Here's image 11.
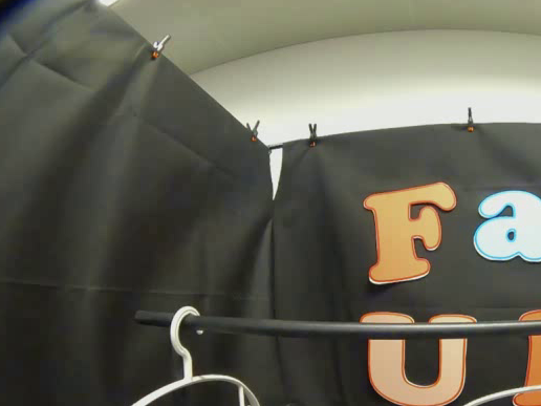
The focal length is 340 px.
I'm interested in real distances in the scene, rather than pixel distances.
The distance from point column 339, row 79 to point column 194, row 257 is 170.6cm.
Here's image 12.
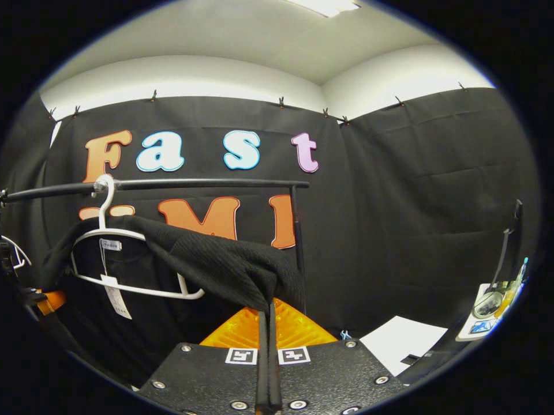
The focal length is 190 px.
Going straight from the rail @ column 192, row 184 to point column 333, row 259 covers 106.2cm.
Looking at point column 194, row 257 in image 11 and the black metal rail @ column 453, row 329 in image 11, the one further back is point column 194, row 257 in image 11.
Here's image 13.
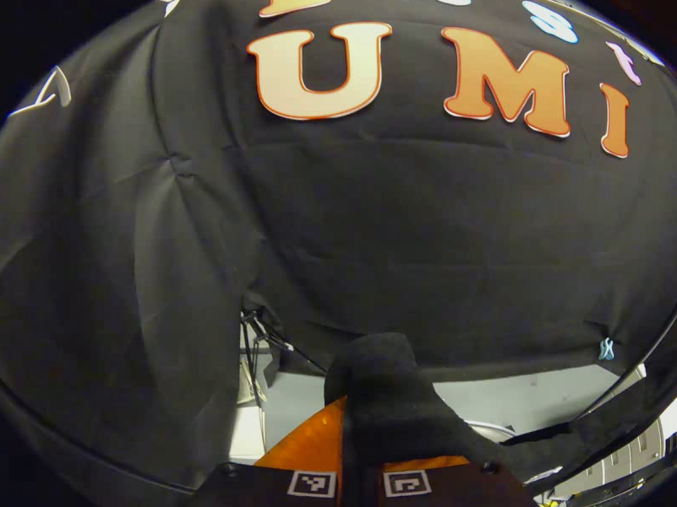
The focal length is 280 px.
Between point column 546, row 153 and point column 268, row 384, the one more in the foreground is point column 546, row 153.
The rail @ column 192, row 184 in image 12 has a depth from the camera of 29.4cm.
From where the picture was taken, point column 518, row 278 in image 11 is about 68.9cm away.
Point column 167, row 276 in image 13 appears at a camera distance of 60.4cm.
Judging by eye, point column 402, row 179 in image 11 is 103.4cm from the camera.
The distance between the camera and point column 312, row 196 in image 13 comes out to 67.1cm.
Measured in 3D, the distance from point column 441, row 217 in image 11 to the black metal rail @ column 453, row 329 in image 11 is 72.7cm.
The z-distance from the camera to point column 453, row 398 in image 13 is 92.1cm.
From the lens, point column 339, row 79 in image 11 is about 206.0cm away.
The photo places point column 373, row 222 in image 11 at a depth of 100.3cm.
